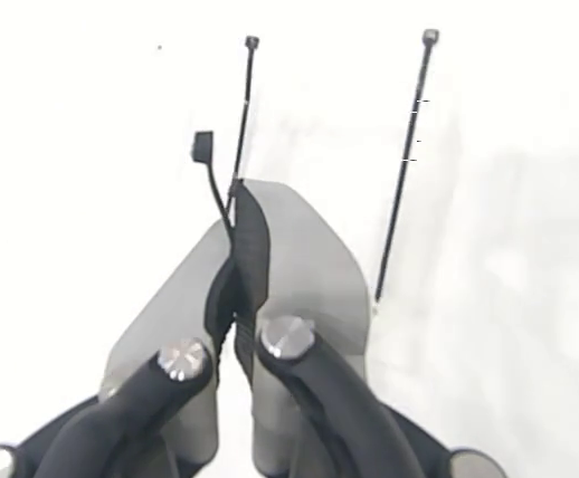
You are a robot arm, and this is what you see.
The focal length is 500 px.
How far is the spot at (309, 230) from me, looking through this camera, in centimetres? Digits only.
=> 9.8
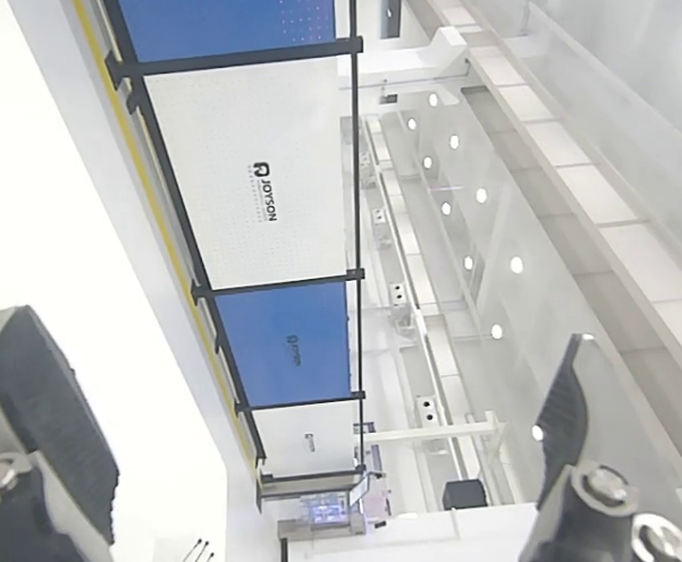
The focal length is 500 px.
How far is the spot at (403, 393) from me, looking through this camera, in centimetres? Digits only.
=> 551.6
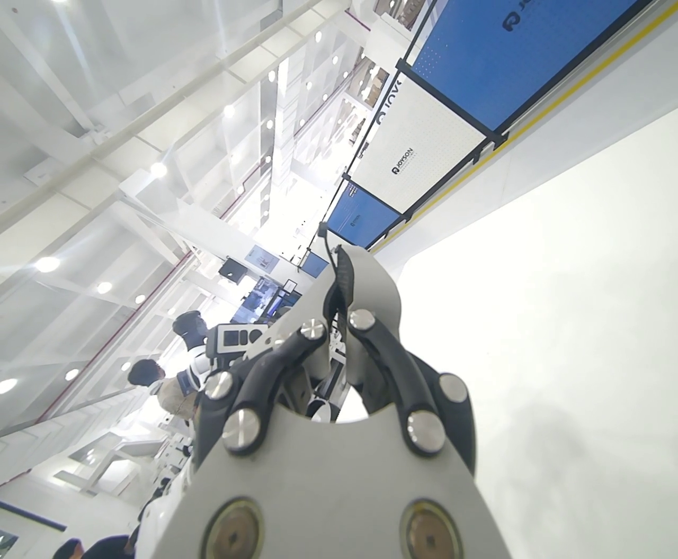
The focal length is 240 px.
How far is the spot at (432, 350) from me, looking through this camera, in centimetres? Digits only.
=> 44.0
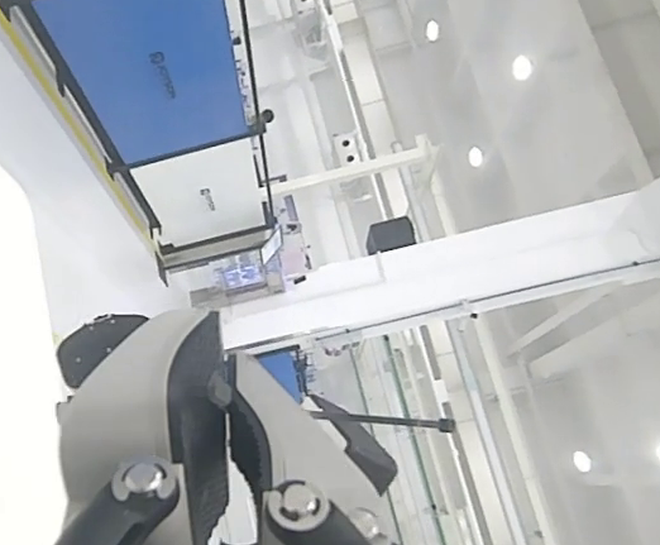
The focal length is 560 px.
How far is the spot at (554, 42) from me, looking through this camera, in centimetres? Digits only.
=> 436.0
